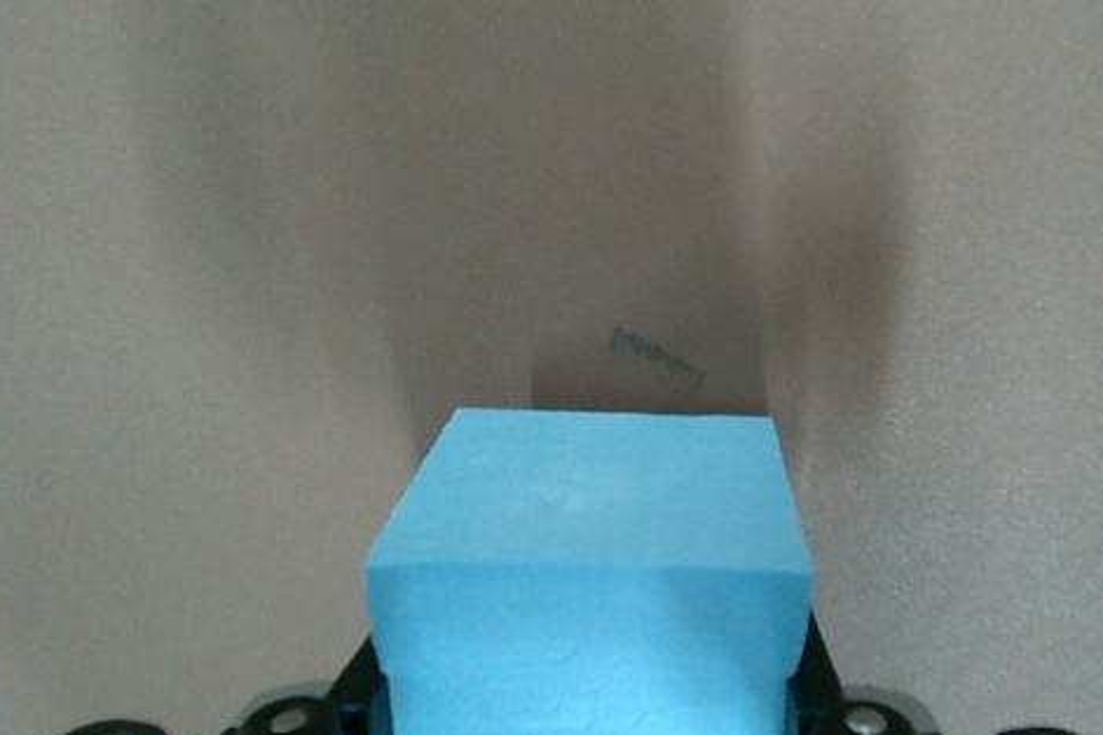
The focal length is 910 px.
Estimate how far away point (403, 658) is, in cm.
12.0
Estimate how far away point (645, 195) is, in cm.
17.1
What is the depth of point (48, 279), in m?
0.194
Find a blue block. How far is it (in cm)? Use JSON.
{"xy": [591, 576], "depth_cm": 11.7}
